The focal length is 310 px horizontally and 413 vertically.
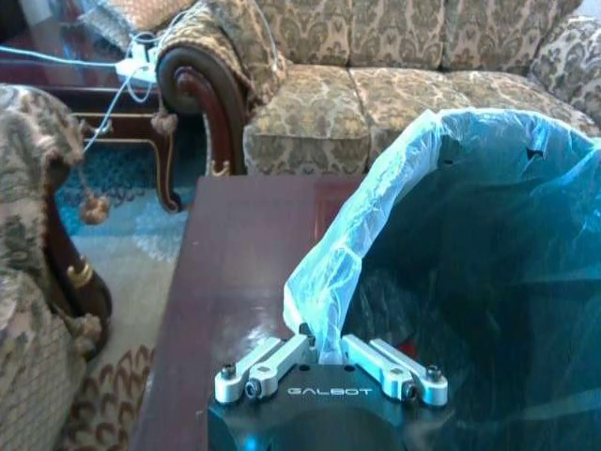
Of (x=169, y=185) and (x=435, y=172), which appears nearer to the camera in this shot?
(x=435, y=172)

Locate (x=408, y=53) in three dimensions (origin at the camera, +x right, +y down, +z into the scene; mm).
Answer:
(556, -706, 1642)

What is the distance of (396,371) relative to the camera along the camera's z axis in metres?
0.129

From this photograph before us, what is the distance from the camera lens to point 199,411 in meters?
0.455

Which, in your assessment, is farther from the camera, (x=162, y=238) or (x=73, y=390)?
(x=162, y=238)

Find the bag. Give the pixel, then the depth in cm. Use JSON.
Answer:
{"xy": [451, 197], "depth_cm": 25.2}

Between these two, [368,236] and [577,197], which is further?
[577,197]

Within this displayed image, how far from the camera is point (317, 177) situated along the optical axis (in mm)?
876

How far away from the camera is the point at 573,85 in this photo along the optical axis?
148.4 centimetres

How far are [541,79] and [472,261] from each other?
6.147 ft

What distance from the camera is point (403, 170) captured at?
7.25 inches

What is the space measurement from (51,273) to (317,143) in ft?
2.936

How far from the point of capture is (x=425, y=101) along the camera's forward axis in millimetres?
1340

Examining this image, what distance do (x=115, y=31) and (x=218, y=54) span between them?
591 millimetres

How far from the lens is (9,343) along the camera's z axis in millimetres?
625

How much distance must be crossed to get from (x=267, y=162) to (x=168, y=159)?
0.452 meters

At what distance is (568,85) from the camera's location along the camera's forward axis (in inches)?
59.35

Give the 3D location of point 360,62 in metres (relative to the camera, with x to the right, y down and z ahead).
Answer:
(0.290, -0.664, 1.633)
